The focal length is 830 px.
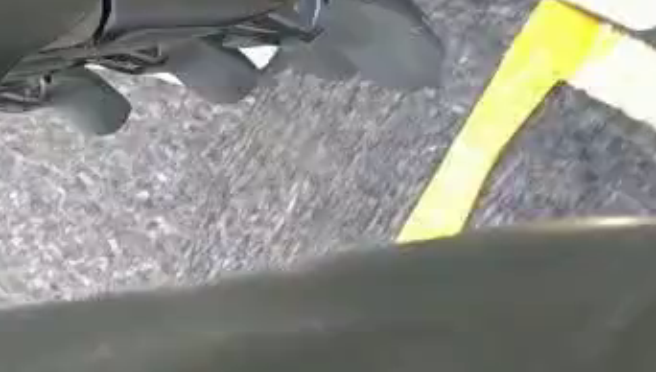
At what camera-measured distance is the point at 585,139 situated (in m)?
0.60

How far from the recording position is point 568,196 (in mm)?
602

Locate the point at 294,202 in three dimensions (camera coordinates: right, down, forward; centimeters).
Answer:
(-3.0, 1.4, 68.8)

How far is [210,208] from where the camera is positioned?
0.72 m

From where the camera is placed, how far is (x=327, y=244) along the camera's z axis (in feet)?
2.21

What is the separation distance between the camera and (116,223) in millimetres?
763

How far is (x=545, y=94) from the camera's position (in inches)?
24.17

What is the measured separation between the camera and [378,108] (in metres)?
0.66

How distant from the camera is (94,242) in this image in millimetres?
772

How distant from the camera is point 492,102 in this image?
0.63 meters
